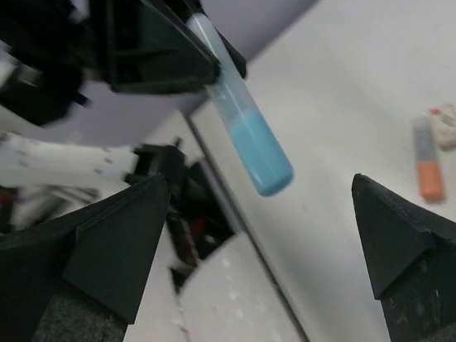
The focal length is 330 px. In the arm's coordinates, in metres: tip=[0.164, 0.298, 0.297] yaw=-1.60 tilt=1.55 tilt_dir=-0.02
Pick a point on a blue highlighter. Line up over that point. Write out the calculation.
Blue highlighter: at (261, 155)
Where the gripper would land: (404, 305)
Gap right in the picture ≈ -0.003 m
Gap up in the picture ≈ 0.021 m
Picture right, in the arm's axes = (cos(yaw), sin(yaw)) = (cos(-1.60), sin(-1.60)) = (-0.029, -1.000)
Picture up, in the arm's axes = (-sin(yaw), cos(yaw)) = (1.000, -0.029)
Move = gap right * picture right + gap up * picture up = -0.003 * (-0.029, -1.000) + 0.021 * (1.000, -0.029) = (0.021, 0.002) m
Goal = tip + move = (0.164, 0.298) + (0.021, 0.002) = (0.185, 0.300) m
Length of the move = sqrt(0.021^2 + 0.002^2) = 0.021 m
Already lined up (within 0.02 m)? 0.021 >= 0.02, so no
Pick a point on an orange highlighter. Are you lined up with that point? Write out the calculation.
Orange highlighter: at (429, 172)
Where the gripper would land: (404, 305)
Gap right in the picture ≈ 0.065 m
Gap up in the picture ≈ 0.134 m
Picture right, in the arm's axes = (cos(yaw), sin(yaw)) = (cos(-1.60), sin(-1.60)) = (-0.029, -1.000)
Picture up, in the arm's axes = (-sin(yaw), cos(yaw)) = (1.000, -0.029)
Move = gap right * picture right + gap up * picture up = 0.065 * (-0.029, -1.000) + 0.134 * (1.000, -0.029) = (0.132, -0.069) m
Goal = tip + move = (0.164, 0.298) + (0.132, -0.069) = (0.296, 0.229) m
Length of the move = sqrt(0.132^2 + (-0.069)^2) = 0.149 m
Lined up (within 0.02 m)? 0.149 >= 0.02, so no
